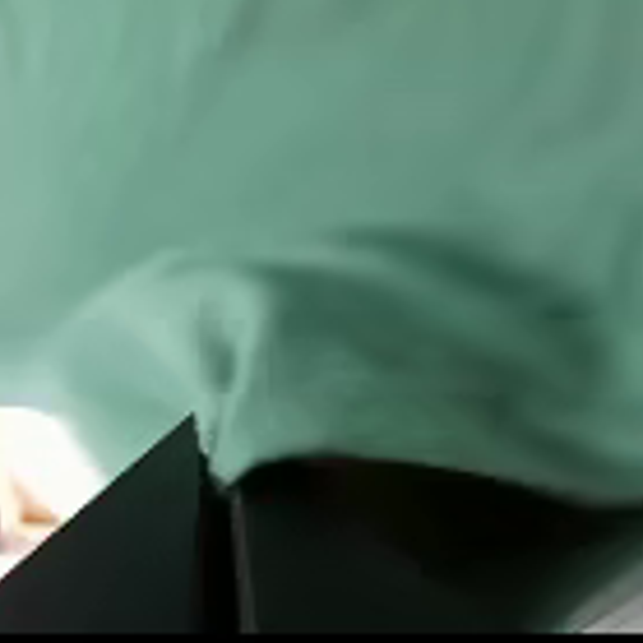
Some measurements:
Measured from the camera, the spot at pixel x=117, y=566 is 0.132 meters away.
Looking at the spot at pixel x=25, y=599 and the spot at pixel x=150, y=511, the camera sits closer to the spot at pixel x=25, y=599.
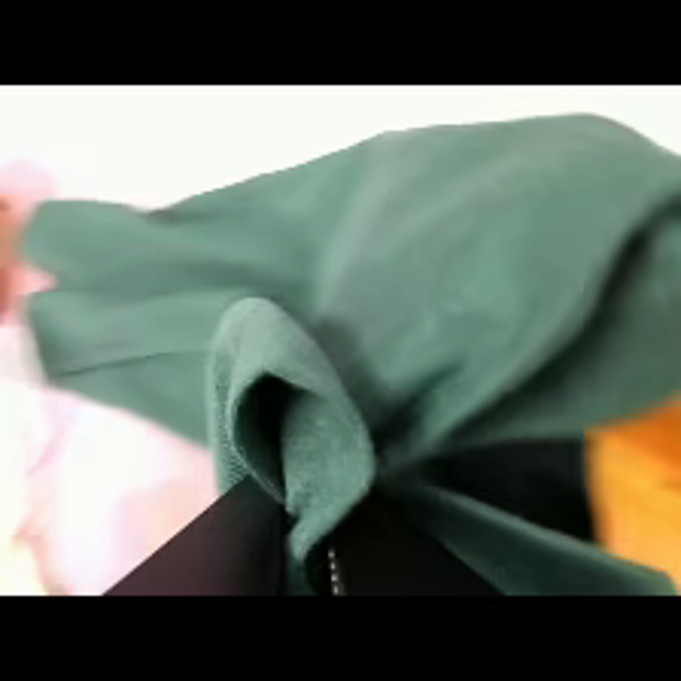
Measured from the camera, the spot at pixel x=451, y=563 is 0.131 meters away.
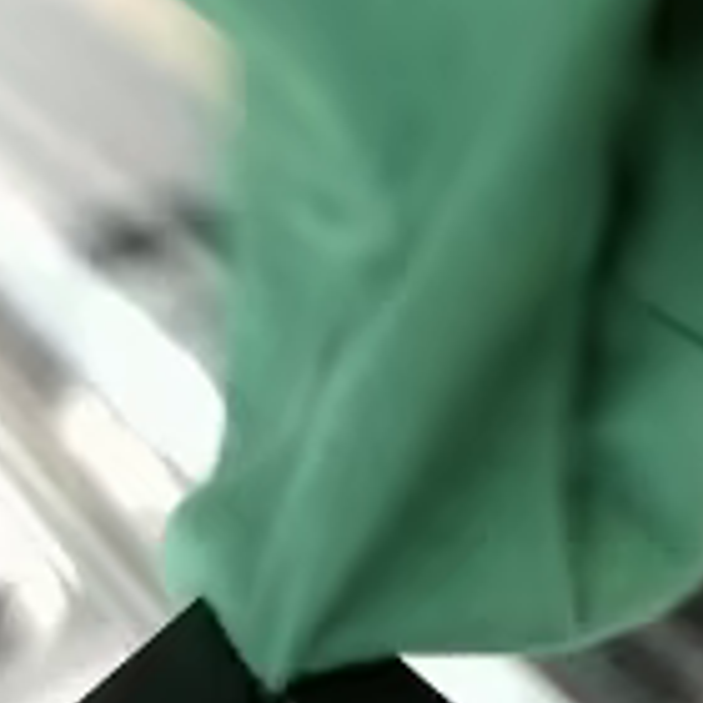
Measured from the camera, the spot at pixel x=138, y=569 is 0.461 meters away.
